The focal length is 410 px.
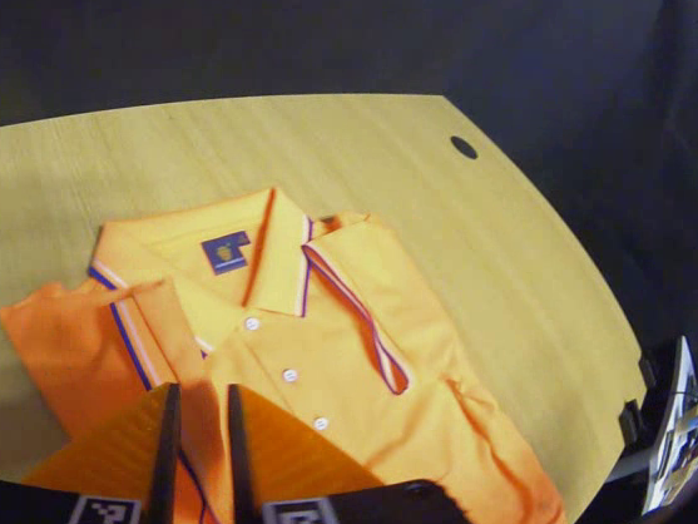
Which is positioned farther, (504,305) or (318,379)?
(504,305)

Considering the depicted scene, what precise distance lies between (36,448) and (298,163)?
0.370 m

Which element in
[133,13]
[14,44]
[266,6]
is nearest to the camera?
[14,44]

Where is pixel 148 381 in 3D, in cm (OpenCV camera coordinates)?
(-11.2, 8.4, 20.6)

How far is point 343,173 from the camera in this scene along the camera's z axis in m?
0.425

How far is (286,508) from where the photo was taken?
7.1 centimetres

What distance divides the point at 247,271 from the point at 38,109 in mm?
265

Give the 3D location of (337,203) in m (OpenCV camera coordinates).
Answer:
(-0.010, -0.064, 0.394)

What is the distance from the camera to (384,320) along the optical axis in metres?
0.327

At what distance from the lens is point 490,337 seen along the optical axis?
392 mm

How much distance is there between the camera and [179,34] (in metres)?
0.292

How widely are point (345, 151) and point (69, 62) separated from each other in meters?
0.313

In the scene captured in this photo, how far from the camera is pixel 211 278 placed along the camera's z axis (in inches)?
11.12

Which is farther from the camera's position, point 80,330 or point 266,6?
point 266,6

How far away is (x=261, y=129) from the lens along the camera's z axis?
0.414 meters

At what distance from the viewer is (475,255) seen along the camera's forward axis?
1.481 ft

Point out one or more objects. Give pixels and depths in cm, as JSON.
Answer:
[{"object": "sleeve", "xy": [102, 351], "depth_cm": 21.0}, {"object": "collar", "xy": [265, 251], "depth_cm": 31.0}, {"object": "shirt", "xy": [352, 370], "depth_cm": 29.6}]

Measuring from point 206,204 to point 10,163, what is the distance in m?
0.185
